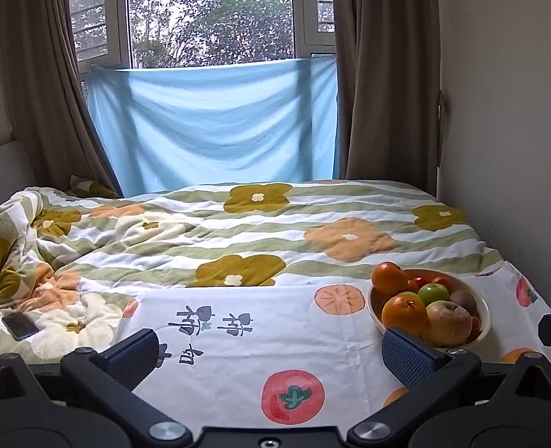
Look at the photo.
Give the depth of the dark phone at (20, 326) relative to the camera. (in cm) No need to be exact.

~74cm

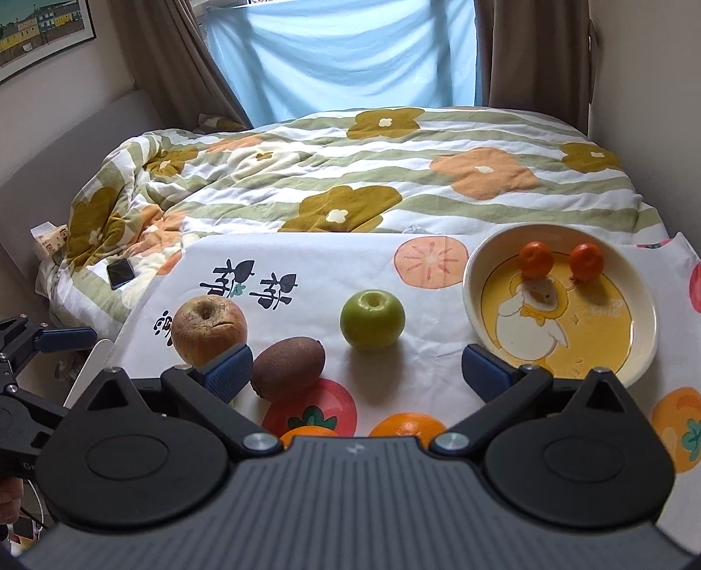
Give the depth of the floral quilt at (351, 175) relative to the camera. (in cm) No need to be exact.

~88cm

